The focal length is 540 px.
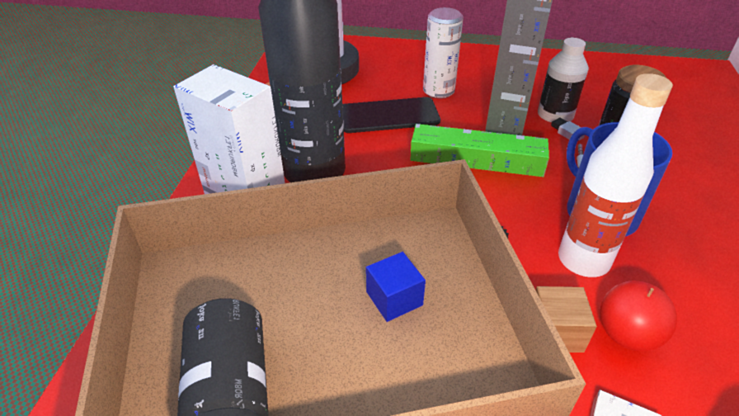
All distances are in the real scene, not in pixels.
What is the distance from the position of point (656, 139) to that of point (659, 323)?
23.7cm

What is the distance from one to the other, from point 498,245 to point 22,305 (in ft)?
5.140

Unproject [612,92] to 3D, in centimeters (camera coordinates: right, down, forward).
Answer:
(33.0, -15.8, 73.2)

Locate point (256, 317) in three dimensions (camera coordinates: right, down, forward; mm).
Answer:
(-106, 103, 509)

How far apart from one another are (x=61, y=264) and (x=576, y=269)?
1.635 m

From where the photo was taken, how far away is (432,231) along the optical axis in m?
0.662

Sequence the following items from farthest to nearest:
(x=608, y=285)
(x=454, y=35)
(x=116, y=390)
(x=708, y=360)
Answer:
1. (x=454, y=35)
2. (x=608, y=285)
3. (x=708, y=360)
4. (x=116, y=390)

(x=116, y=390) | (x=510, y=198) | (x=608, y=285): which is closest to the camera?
(x=116, y=390)

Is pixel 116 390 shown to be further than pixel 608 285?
No

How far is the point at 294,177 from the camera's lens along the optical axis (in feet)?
2.373

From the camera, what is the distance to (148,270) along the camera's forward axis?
620 millimetres

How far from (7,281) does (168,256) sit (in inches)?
53.42

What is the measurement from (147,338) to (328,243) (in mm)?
223

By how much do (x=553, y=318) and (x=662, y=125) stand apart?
1.566ft

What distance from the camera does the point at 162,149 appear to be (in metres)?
2.144

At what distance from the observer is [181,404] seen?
437mm

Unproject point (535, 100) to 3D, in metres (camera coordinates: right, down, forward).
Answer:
(0.273, -0.177, 0.884)

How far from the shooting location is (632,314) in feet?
1.663

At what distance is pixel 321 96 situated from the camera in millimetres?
637

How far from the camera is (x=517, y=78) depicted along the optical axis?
0.716 metres

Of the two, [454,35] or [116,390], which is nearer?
[116,390]

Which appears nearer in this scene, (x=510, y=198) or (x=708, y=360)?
(x=708, y=360)

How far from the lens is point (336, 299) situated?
1.927ft
